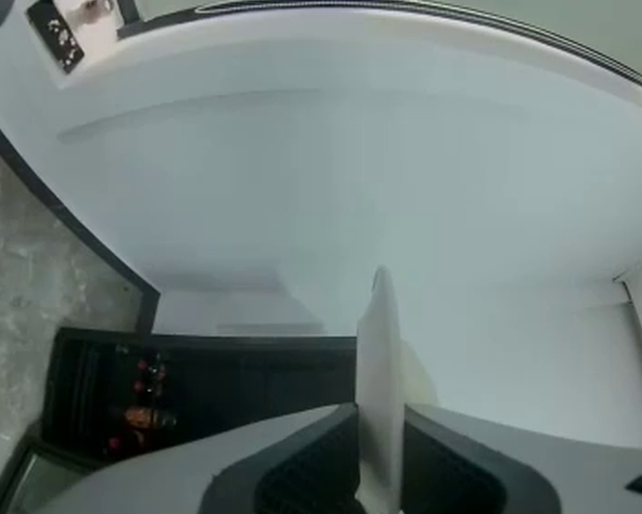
What's the depth of the surface at (209, 203) in this frame (cm)?
Roughly 69.5 cm.

Looking at this photo, what's the depth of the surface at (578, 379) (cm)?
Roughly 87.4 cm.

The surface at (271, 218) vs the surface at (549, 313): is the first one farther from the camera? Answer yes or no.
No.

Report the depth value at the surface at (355, 132). (in cm)
Roughly 50.7 cm.

Which is nearer to the camera, would you say: the surface at (489, 390) or the surface at (235, 143)?
The surface at (235, 143).

